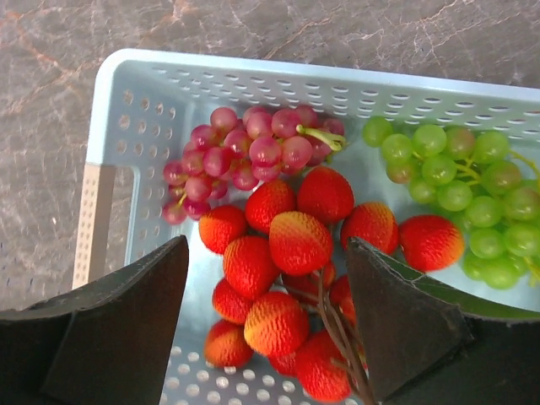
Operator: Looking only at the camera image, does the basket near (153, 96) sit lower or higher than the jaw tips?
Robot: The basket near (153, 96) is higher in the camera image.
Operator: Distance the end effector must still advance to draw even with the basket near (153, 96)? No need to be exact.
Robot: Something like 11 centimetres.
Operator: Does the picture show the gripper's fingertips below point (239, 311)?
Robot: No.
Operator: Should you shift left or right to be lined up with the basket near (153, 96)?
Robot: Should be left.
